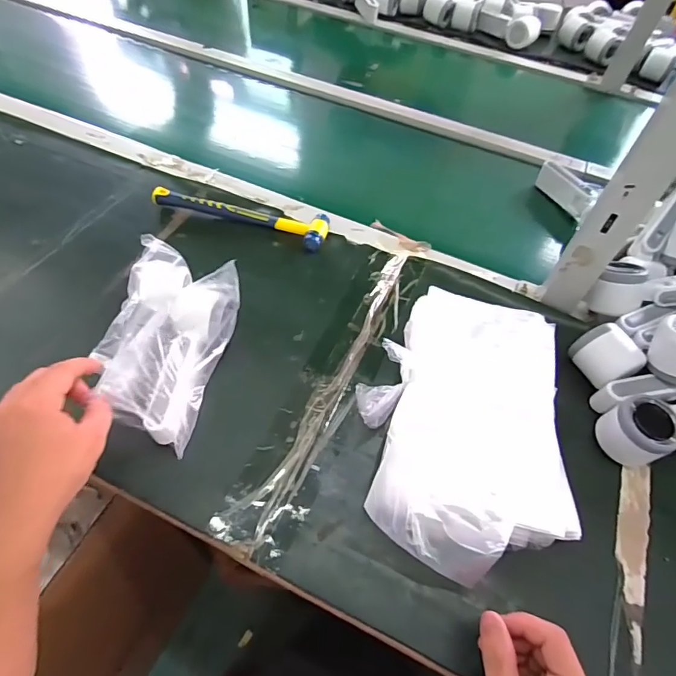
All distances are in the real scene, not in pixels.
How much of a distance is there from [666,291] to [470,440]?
1.005ft

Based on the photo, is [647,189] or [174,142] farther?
[174,142]

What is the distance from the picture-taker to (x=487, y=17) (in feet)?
3.45

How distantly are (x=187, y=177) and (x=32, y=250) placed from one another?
236 mm

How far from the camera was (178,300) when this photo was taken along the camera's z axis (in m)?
0.46

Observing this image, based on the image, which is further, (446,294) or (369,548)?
(446,294)

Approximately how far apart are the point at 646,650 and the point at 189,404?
45.1 centimetres

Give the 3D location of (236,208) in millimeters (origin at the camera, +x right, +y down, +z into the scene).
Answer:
(-138, -177, 616)

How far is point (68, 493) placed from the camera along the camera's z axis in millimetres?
335

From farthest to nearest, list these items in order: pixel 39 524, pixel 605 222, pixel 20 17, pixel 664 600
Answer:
pixel 20 17 → pixel 605 222 → pixel 664 600 → pixel 39 524

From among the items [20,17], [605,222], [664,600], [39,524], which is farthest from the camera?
[20,17]

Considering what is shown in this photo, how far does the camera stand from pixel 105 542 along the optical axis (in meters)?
0.55

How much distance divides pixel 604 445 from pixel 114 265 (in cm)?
61.3

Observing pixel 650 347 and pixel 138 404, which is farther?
pixel 650 347

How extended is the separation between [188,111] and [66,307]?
1594 millimetres

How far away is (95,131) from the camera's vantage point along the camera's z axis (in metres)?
0.72

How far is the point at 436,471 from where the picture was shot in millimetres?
396

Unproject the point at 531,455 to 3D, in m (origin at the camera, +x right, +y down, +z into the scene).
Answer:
(0.182, 0.111, 0.424)

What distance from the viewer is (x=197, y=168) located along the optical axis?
0.69m

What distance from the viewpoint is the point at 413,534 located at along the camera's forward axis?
36.1 centimetres

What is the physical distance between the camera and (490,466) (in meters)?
0.41

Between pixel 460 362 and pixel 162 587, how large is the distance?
66.8 centimetres

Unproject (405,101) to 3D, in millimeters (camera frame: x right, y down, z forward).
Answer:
(303, -1056, 2011)
